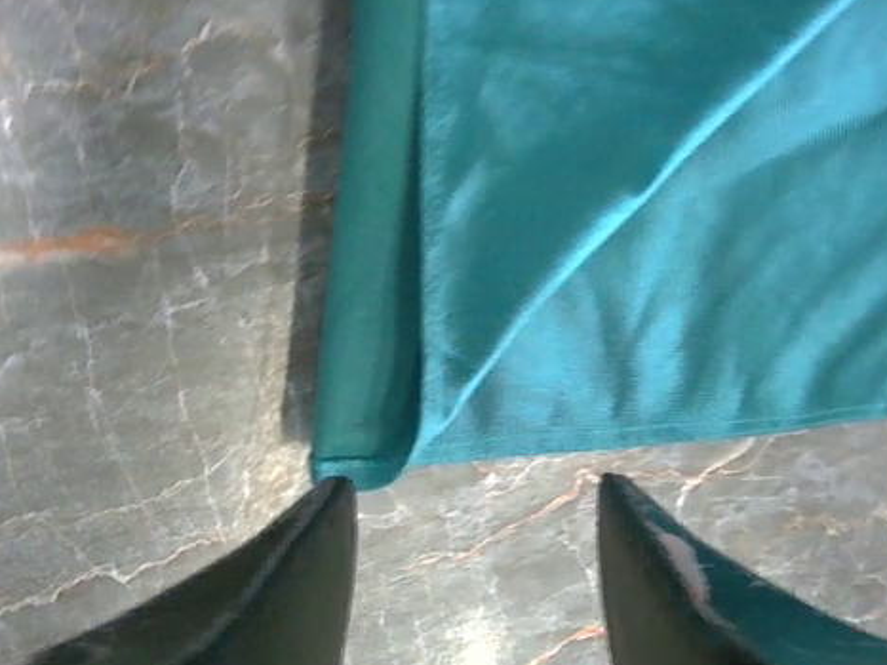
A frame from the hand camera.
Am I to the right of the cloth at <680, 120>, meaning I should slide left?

No

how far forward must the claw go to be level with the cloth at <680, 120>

About 12.1 centimetres

